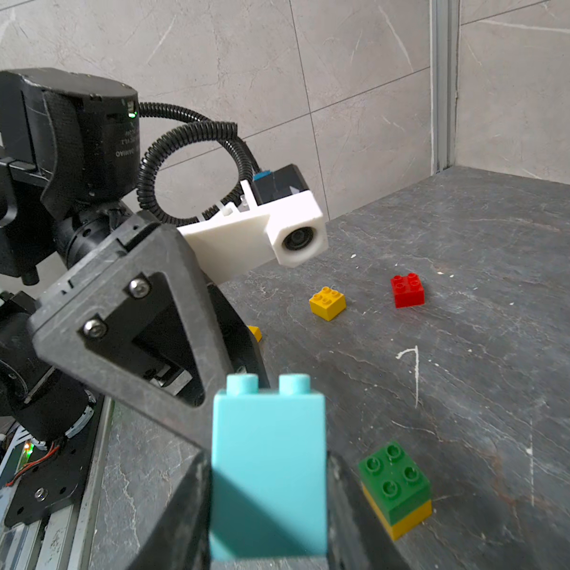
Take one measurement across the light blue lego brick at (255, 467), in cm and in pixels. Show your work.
Real span ≈ 3.0 cm
Opposite edges: (212, 467), (325, 467)
Span in the image = 325 - 212 = 113 px
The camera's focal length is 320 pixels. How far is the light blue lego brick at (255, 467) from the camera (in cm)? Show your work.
Depth = focal length * real span / span in the image = 320 * 3.0 / 113 = 8.5 cm
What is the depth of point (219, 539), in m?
0.081
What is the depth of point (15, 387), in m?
0.299
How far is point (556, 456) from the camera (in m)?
0.218
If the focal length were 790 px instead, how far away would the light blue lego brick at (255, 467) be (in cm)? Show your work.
Depth = focal length * real span / span in the image = 790 * 3.0 / 113 = 21.0 cm
